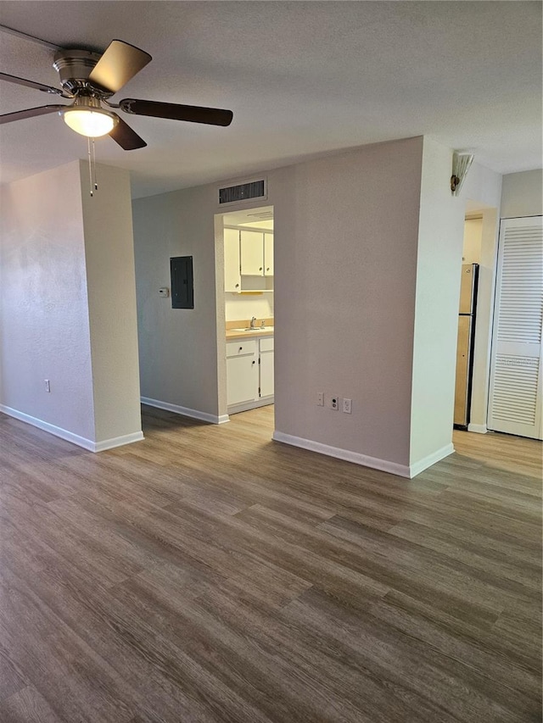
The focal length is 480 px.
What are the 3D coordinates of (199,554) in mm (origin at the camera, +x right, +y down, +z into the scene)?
(-390, 1053, 2611)

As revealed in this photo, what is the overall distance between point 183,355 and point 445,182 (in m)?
3.16

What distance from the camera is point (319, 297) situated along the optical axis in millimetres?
3980

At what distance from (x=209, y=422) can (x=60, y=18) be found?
12.7 feet

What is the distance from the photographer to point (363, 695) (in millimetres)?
1709

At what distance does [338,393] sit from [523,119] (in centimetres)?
224

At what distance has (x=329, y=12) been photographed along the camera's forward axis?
68.8 inches

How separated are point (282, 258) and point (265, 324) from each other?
238cm

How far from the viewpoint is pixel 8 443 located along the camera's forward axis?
4457mm

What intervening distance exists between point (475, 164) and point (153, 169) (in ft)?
8.94

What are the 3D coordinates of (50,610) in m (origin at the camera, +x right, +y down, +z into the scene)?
(-1.00, 1.12, 2.16)

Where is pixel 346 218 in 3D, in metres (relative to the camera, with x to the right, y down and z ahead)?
(0.58, -1.11, 3.72)

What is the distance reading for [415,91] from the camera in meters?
2.47

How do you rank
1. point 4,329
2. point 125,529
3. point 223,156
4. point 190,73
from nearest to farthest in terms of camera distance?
point 190,73
point 125,529
point 223,156
point 4,329

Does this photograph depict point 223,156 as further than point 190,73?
Yes

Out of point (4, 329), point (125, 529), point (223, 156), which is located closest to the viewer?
point (125, 529)

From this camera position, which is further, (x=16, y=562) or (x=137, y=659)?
(x=16, y=562)

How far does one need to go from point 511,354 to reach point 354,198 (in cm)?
224

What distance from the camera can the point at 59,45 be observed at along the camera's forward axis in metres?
1.99

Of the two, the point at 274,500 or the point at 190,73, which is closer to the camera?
the point at 190,73

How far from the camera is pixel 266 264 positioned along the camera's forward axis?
6090 mm

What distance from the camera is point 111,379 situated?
4.28 m

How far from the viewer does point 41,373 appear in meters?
4.78
